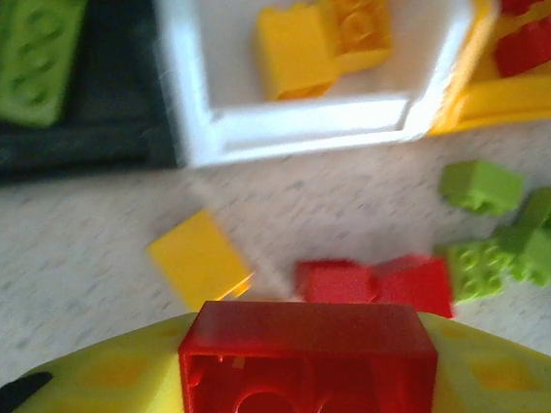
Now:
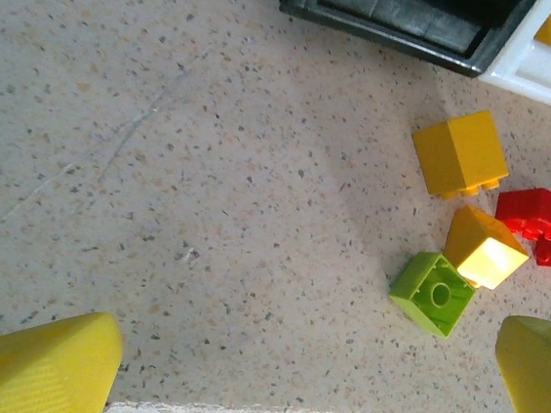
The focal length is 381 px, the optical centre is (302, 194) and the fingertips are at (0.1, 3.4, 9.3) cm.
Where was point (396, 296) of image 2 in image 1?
out of view
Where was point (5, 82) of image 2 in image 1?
out of view
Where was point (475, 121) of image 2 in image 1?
[189, 228]
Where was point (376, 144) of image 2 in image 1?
[111, 271]
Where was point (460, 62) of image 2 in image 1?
[142, 168]
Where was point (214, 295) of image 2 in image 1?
out of view
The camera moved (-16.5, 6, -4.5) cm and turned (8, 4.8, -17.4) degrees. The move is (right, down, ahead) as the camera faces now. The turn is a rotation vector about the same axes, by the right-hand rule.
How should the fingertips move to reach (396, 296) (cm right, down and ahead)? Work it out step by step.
Same point in image 1: out of view, so can't triangulate
Depth by eye: about 20.0 cm
Right of the camera = (x - centre x) * depth / focal length = (396 - 302) * 20.0 / 381 = 4.9 cm
Down from the camera = (y - centre y) * depth / focal length = (296 - 194) * 20.0 / 381 = 5.4 cm
From the fingertips = (right, down, depth) - fingertips = (4.9, 5.4, 20.0) - (0.1, 3.4, 9.3) = (4.8, 2.0, 10.7) cm
Between the fingers? no
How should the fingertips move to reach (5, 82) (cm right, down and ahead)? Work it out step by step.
Same point in image 1: out of view, so can't triangulate
Depth by eye: about 16.1 cm
Right of the camera: about -12.7 cm
Down from the camera: about -4.8 cm
From the fingertips = (right, down, depth) - fingertips = (-12.7, -4.8, 16.1) - (0.1, 3.4, 9.3) = (-12.8, -8.2, 6.8) cm
Between the fingers? no
